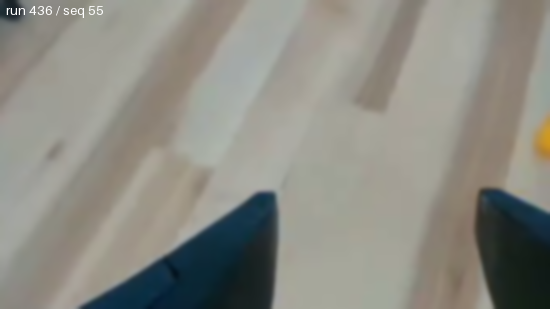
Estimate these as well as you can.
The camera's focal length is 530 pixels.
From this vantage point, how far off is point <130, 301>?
About 2.6 in from the camera.

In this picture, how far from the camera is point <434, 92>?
14.6 in.

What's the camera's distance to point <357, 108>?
It's 14.5 in away.

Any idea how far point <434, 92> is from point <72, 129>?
About 9.9 in apart.

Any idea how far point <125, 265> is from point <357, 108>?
About 7.1 in, straight-line.

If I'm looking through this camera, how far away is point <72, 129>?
Estimated at 14.6 in.

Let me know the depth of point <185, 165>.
It's roughly 13.9 in from the lens.

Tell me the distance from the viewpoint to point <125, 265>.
It's about 12.8 in away.

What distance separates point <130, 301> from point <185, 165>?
Around 11.5 in, point to point.

